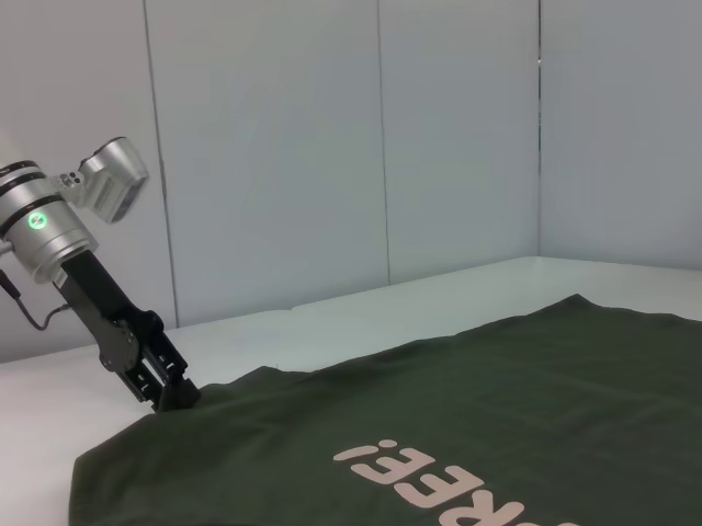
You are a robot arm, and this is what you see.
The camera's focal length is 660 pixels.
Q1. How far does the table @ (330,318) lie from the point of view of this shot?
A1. 920mm

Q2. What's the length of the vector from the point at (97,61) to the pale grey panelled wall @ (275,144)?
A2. 269mm

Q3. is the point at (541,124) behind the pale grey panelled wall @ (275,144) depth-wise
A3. yes

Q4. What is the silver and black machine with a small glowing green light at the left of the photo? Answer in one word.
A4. Robot

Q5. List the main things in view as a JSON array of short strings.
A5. ["robot arm", "black gripper", "dark green cloth with pale pink lettering", "white table", "pale grey panelled wall", "black cable"]

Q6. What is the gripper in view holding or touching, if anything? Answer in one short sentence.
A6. The black gripper is touching the edge of a dark green cloth.

